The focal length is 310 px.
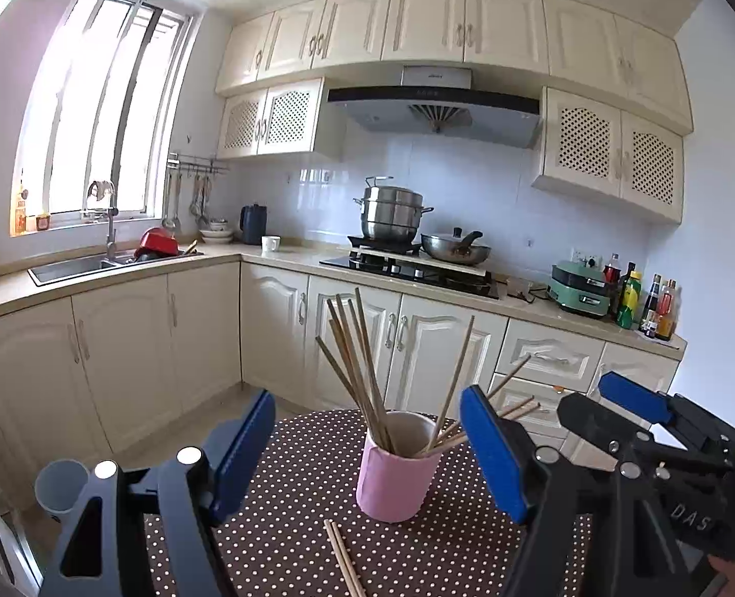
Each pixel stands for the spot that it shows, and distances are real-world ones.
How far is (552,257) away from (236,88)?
229.4 cm

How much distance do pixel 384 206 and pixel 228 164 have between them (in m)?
1.355

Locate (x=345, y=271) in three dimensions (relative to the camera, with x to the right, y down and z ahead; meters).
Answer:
(-0.098, -0.121, 1.400)

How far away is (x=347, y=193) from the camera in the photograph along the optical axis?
194.9 cm

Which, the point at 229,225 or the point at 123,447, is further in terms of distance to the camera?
the point at 229,225

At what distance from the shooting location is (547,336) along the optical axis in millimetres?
1070

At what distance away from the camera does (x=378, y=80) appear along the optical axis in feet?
4.994

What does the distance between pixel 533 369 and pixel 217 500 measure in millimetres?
1275

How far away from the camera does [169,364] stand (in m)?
1.271

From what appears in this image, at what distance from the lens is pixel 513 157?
1557mm

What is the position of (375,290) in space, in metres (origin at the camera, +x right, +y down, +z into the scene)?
(0.033, -0.035, 1.316)

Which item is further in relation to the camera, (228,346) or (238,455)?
(228,346)

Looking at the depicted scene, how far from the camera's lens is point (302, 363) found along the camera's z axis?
5.234 ft

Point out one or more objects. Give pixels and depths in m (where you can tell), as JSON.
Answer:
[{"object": "grey cup", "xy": [59, 487]}, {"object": "brown polka-dot tablecloth", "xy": [441, 571], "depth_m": 0.234}, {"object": "stove", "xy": [415, 268], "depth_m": 1.448}, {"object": "pink cup", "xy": [390, 479], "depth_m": 0.296}]

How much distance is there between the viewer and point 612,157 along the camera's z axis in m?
1.095

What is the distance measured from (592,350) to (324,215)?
5.677 feet

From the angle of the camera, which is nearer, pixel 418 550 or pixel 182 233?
pixel 418 550

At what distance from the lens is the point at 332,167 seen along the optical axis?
1.955 metres
